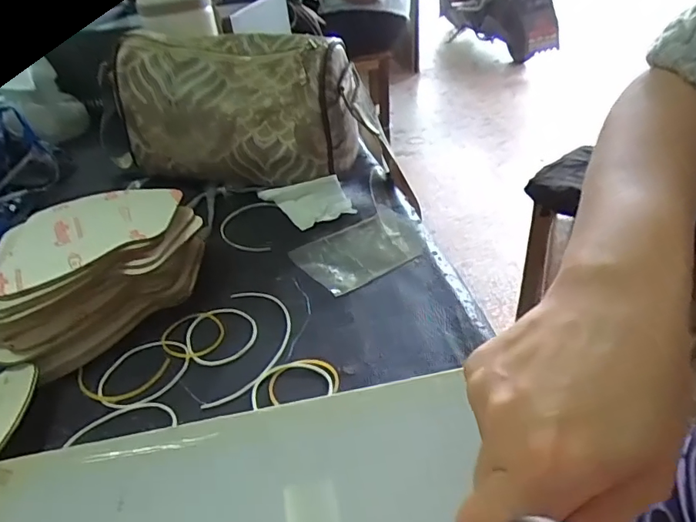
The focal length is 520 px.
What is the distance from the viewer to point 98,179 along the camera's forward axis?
0.579 m

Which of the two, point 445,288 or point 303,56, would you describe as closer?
point 445,288

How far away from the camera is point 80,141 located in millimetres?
769

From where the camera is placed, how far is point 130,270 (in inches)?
14.44

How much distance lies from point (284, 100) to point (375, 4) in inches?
73.66

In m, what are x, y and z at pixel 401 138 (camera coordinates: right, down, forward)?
(0.277, -0.631, 2.665)

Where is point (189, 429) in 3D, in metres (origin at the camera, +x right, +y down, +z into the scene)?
(-0.088, 0.093, 0.284)

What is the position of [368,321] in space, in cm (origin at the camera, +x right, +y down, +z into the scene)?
(1.5, 4.4, 37.4)

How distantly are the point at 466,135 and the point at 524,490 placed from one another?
8.480 ft

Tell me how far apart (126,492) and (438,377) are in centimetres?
17.7

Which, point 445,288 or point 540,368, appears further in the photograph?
point 445,288

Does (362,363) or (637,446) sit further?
(362,363)

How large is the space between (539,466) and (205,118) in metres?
0.424

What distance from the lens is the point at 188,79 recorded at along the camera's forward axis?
19.88 inches

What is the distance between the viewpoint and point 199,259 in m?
0.450

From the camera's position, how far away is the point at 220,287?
420 millimetres

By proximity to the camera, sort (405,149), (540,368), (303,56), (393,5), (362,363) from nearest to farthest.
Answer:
1. (540,368)
2. (362,363)
3. (303,56)
4. (393,5)
5. (405,149)

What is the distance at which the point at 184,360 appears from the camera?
35.6 centimetres

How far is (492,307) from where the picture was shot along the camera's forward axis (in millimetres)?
1463

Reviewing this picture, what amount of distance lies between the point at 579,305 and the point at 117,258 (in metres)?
0.299

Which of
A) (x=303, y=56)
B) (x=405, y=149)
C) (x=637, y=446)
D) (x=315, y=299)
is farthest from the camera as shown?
(x=405, y=149)

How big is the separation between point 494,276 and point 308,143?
1236 millimetres

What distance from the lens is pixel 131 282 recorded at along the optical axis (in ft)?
1.213
